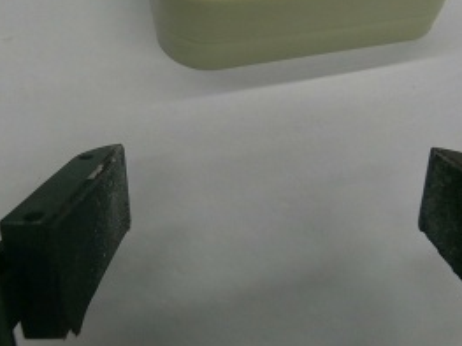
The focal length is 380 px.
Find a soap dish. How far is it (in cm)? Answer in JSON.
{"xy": [241, 23], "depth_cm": 13.3}
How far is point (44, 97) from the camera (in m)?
0.135
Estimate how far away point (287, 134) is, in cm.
13.6
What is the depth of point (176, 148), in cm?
13.0
